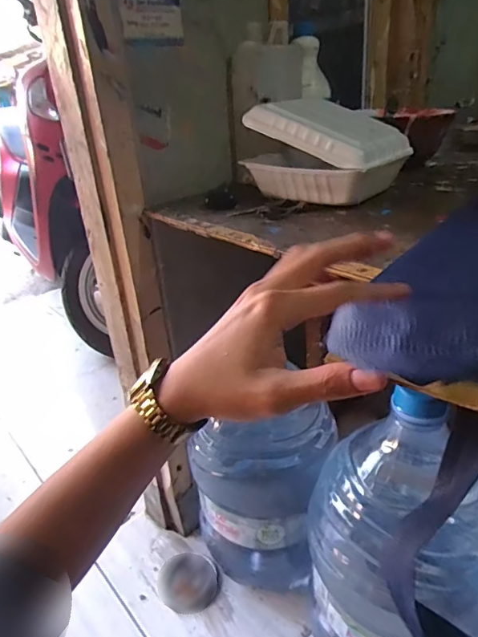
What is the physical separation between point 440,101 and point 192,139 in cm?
72.2

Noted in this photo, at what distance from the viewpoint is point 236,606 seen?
78.6 cm

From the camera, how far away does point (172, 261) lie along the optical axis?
0.687 meters

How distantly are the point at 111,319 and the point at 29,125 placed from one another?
0.918 metres

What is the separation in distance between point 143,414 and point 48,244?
143.0 centimetres

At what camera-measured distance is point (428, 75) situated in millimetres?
1035

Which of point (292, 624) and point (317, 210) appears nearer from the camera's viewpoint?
point (317, 210)

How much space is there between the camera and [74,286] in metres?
1.511

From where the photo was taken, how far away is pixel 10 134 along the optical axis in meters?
1.871

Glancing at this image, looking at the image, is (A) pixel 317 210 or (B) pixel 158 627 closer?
(A) pixel 317 210

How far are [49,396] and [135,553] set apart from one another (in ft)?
2.145

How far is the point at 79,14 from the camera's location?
1.717 feet

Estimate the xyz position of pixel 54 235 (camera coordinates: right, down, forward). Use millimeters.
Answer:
(-607, -274, 1492)

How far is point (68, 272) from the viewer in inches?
60.44

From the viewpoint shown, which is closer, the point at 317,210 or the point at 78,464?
the point at 78,464

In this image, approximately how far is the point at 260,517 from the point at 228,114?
0.614 metres

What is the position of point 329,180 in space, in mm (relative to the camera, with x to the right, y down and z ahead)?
(106, -163, 538)

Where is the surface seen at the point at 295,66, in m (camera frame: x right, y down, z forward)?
(0.083, -0.373, 0.674)

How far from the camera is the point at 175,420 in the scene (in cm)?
30.2

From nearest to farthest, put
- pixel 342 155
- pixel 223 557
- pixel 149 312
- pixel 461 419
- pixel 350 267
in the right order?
1. pixel 461 419
2. pixel 350 267
3. pixel 342 155
4. pixel 149 312
5. pixel 223 557

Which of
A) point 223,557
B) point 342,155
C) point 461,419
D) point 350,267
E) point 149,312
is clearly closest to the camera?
point 461,419

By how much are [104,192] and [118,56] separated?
167mm

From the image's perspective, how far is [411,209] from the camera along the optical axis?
540 millimetres
